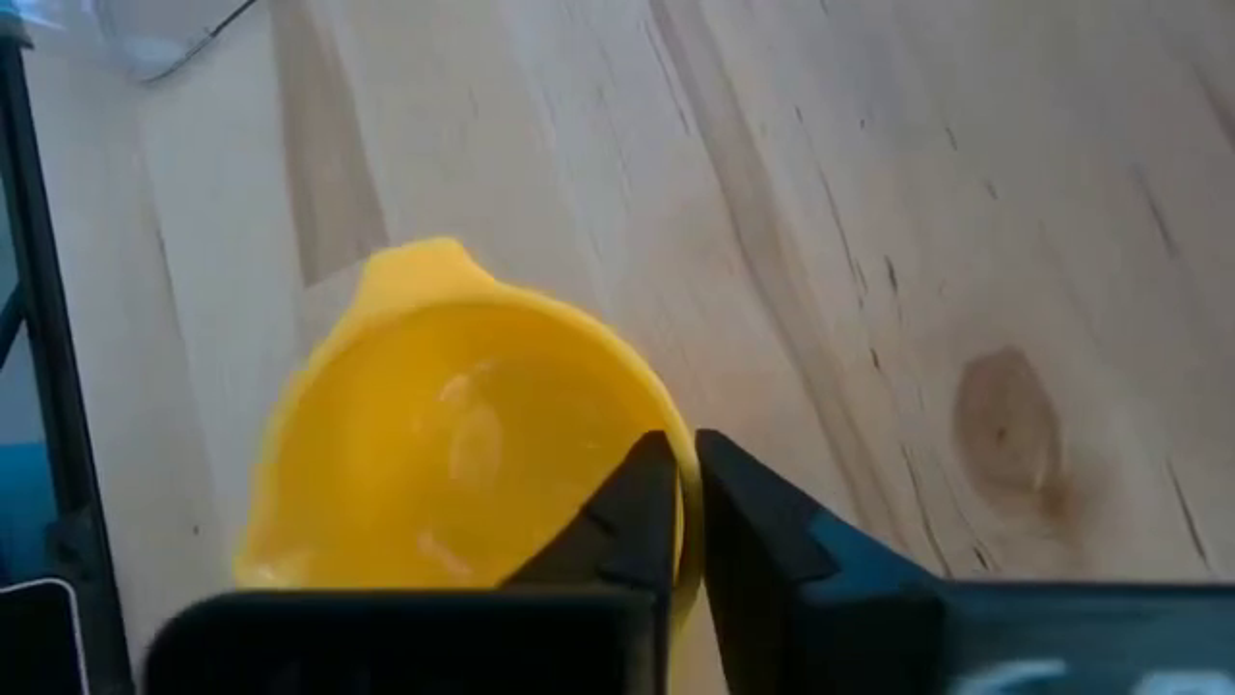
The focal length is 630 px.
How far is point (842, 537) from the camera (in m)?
0.068
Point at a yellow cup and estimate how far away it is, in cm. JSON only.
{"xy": [469, 406], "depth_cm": 12.5}
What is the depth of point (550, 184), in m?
0.149
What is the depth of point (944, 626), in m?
0.036
